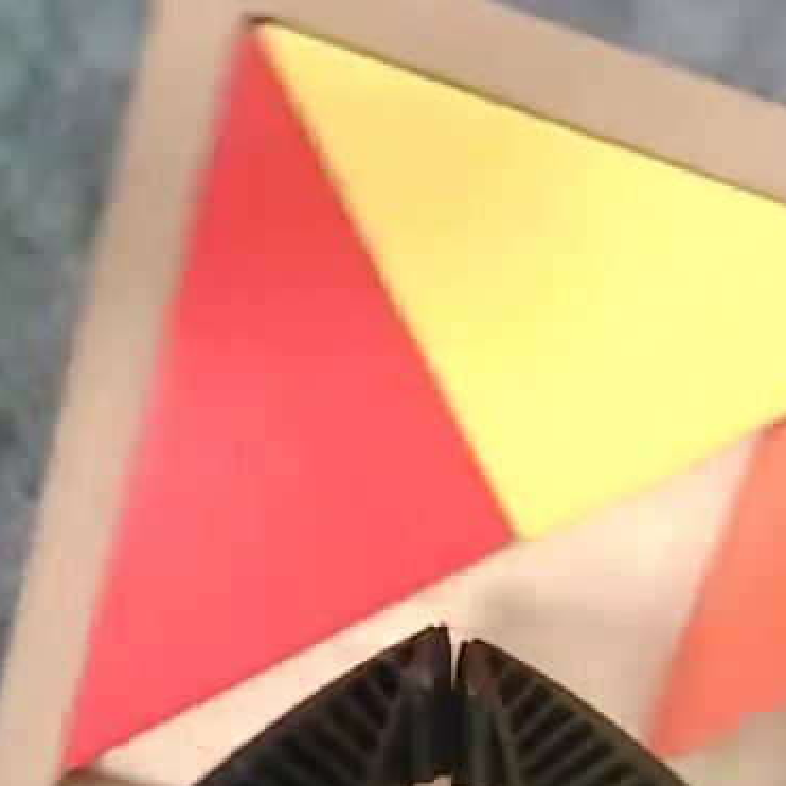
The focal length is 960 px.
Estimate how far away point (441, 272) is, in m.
0.118
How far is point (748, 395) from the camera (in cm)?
12.3
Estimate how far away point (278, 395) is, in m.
0.121
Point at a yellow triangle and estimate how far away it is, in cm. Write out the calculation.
Pixel: (617, 312)
Edge pixels: (510, 517), (639, 156)
Size in the image = √((639 - 510)² + (517 - 156)²) = 383 px
Physical size ≈ 4.7 cm
Depth = focal length · physical size / size in the image = 960 · 4.7 / 383 = 11.8 cm
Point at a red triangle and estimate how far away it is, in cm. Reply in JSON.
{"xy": [306, 481], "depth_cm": 12.3}
